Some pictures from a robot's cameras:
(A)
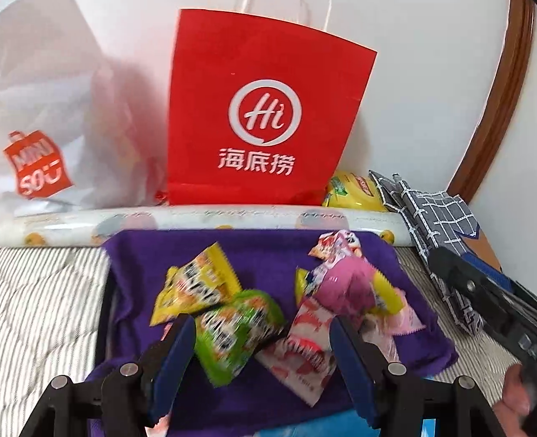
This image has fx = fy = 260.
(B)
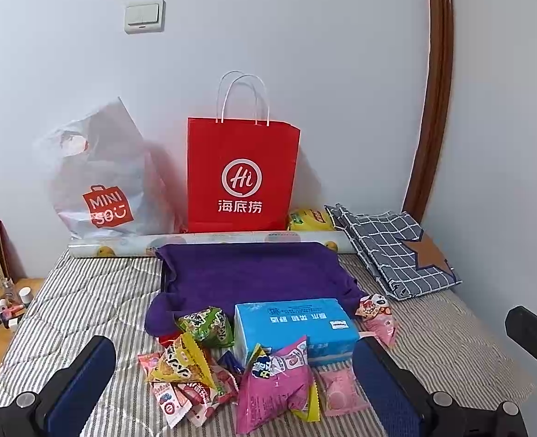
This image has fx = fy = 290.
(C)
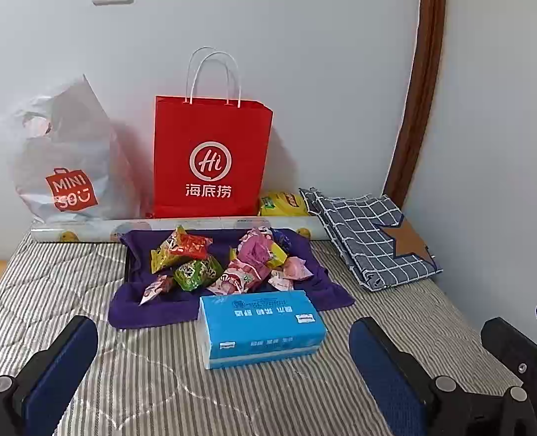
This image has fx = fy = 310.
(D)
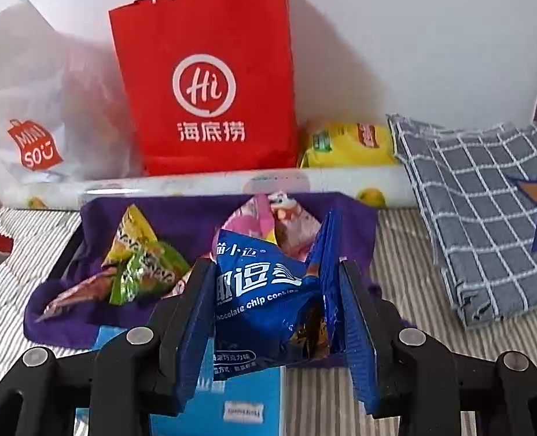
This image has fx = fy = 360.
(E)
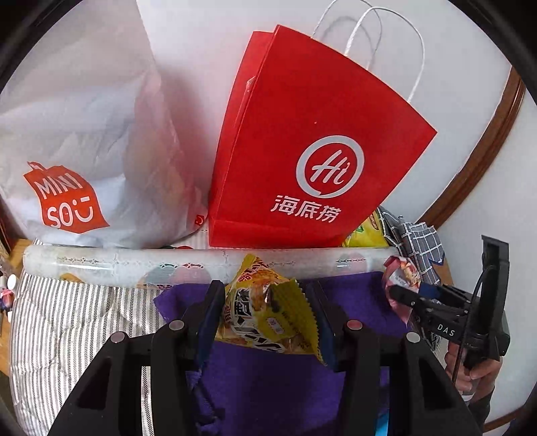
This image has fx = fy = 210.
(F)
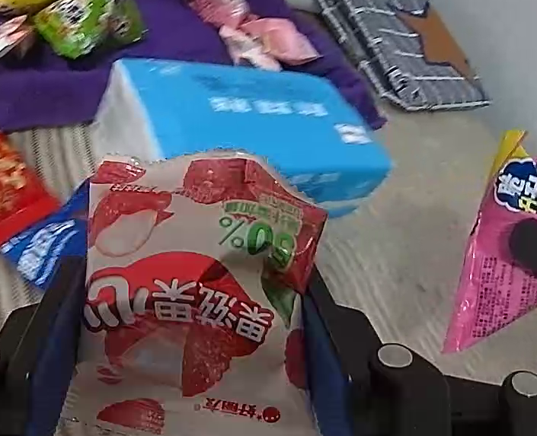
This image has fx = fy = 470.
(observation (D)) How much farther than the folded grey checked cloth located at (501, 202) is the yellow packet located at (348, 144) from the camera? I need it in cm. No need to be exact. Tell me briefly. Around 11 centimeters, I think.
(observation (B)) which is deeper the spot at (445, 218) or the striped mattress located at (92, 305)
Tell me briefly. The spot at (445, 218), by depth.
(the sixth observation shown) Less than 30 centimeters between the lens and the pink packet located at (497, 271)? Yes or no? yes
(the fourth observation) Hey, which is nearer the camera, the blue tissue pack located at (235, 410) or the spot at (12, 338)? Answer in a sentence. The blue tissue pack located at (235, 410) is closer to the camera.
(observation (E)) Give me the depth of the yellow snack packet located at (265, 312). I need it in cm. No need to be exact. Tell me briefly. About 9 centimeters.
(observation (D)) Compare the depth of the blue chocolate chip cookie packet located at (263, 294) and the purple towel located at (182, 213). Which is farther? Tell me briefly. My answer is the purple towel.
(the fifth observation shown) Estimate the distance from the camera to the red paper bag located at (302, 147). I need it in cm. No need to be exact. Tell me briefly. Roughly 19 centimeters from the viewpoint.
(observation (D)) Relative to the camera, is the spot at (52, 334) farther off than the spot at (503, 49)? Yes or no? no
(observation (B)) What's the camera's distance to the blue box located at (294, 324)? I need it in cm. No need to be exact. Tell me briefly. Its depth is about 34 centimeters.
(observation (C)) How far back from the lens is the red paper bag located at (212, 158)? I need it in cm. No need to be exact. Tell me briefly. Somewhere near 60 centimeters.
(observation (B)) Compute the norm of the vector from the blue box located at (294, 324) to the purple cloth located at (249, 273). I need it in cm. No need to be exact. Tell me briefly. approx 21 centimeters
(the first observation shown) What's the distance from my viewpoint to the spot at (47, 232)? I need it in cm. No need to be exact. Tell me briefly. Approximately 22 centimeters.
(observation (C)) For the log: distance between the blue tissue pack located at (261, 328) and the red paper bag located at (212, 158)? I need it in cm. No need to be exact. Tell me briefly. Best guess: 37 centimeters.
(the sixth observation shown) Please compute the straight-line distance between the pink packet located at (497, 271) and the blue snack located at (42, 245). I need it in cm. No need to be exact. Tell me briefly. About 20 centimeters, straight-line.
